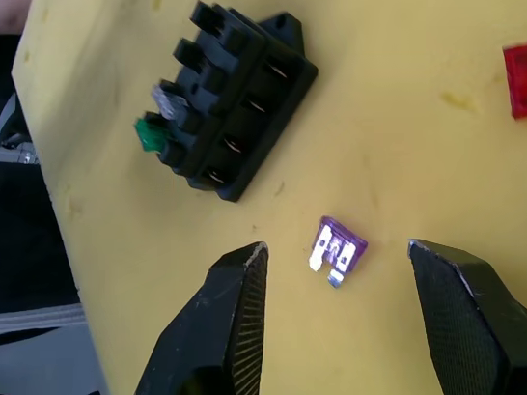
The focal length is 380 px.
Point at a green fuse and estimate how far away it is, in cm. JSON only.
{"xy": [152, 135], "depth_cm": 14.6}
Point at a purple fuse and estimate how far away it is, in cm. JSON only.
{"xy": [337, 244], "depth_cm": 12.0}
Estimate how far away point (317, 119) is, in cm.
13.3
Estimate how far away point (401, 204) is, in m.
0.11
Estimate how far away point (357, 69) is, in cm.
12.4
